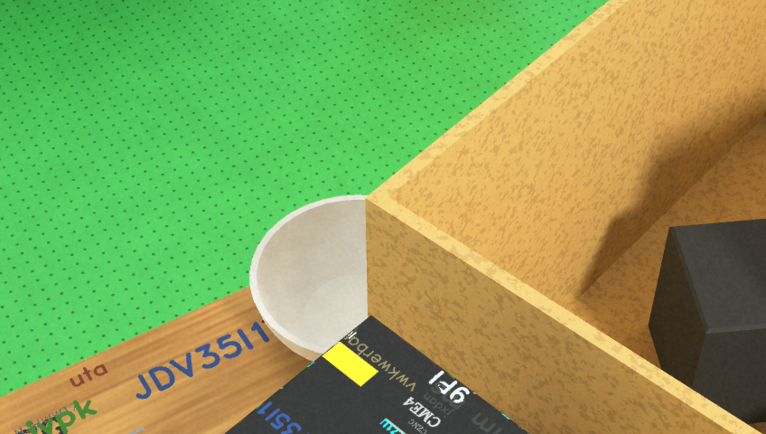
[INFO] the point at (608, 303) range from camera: 62.6 cm.
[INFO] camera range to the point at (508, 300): 41.7 cm.
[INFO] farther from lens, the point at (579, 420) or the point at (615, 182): The point at (615, 182).
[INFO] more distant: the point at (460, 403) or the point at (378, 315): The point at (378, 315).
